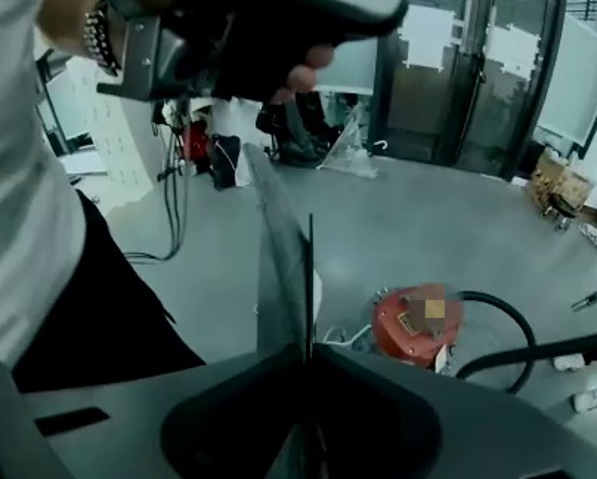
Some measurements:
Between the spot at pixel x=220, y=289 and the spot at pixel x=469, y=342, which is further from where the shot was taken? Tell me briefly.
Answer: Looks like the spot at pixel x=220, y=289.
